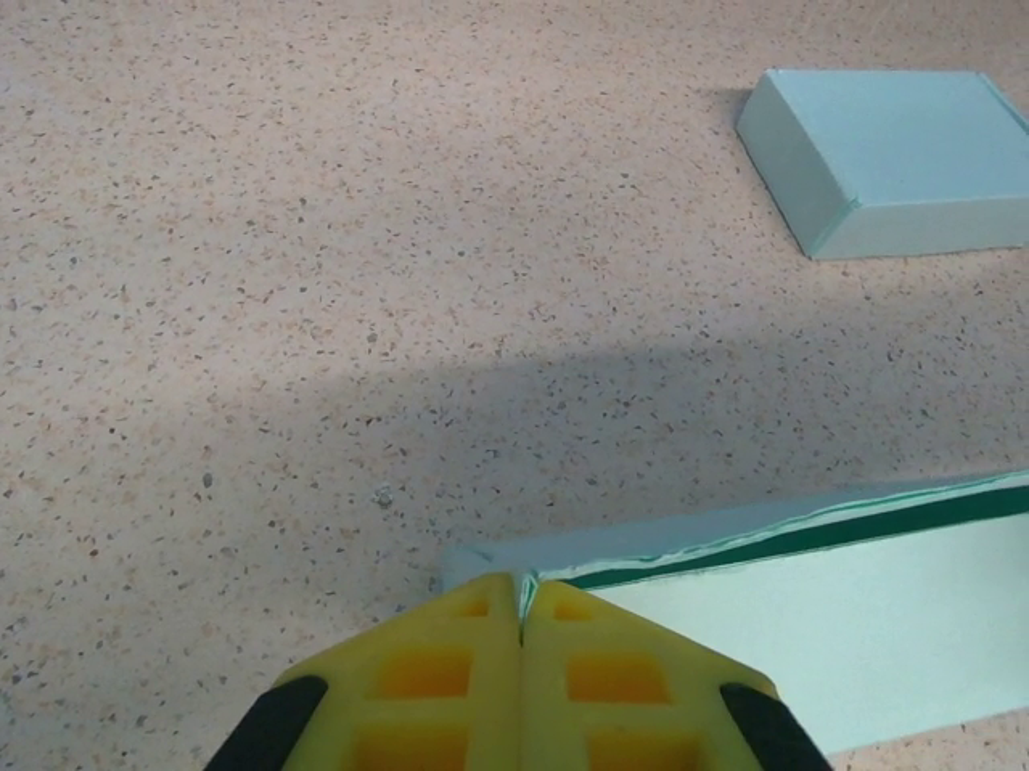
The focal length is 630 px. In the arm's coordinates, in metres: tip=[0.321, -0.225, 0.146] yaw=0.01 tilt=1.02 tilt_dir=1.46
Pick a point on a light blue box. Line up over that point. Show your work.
Light blue box: pixel (880, 164)
Where the gripper would land: (444, 691)
Error right in the picture: about 0.200 m
Error up in the picture: about 0.244 m
Picture right, in the arm's axes = (cos(yaw), sin(yaw)) = (cos(0.01), sin(0.01)) = (1.000, 0.010)
Picture up, in the arm's axes = (-sin(yaw), cos(yaw)) = (-0.010, 1.000)
Move = error right * picture right + error up * picture up = 0.200 * (1.000, 0.010) + 0.244 * (-0.010, 1.000) = (0.198, 0.246) m
Goal = tip + move = (0.321, -0.225) + (0.198, 0.246) = (0.519, 0.021) m
Length of the move = sqrt(0.198^2 + 0.246^2) = 0.316 m
Lined up before moving (within 0.02 m)? 0.316 >= 0.02, so no
